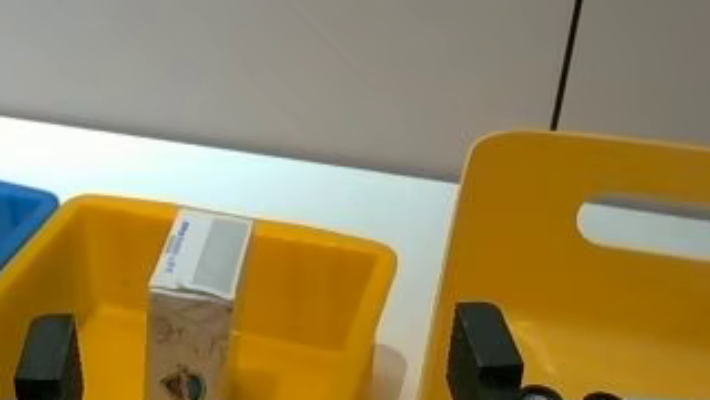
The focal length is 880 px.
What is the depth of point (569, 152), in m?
0.404
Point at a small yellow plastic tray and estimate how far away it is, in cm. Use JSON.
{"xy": [313, 287], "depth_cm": 43.2}
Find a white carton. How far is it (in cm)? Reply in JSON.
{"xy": [207, 247], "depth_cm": 35.4}
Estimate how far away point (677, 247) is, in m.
0.536
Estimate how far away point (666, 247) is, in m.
0.536
